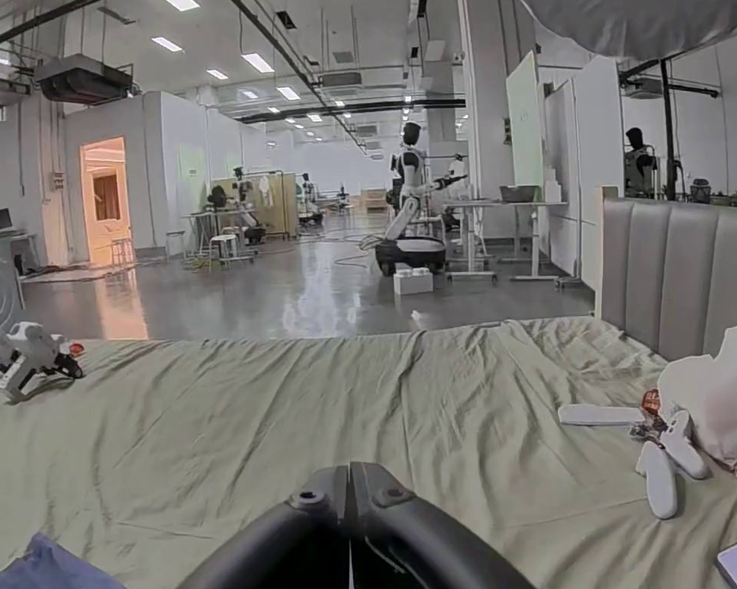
**Question:** The spot at pixel (194,194) — depth?
A: 12.8m B: 7.2m
**Answer:** B

**Question:** If you stretched a string from the spot at pixel (710,180) straight to the spot at pixel (281,424), how long would it be?
A: 9.4m B: 4.8m C: 1.3m D: 2.5m
**Answer:** A

**Question:** camera-to-spot at pixel (34,285) minus camera-to-spot at pixel (281,424)?
A: 4.6m B: 7.2m
**Answer:** A

**Question:** Estimate depth: the spot at pixel (199,405).
A: 0.8m B: 0.5m C: 0.3m
**Answer:** A

**Question:** Is the spot at pixel (728,403) in front of the spot at pixel (710,180), as seen from the camera?
A: No B: Yes
**Answer:** B

**Question:** Check whether the distance from the camera to the spot at pixel (204,229) is below 10m.
A: Yes B: No
**Answer:** A

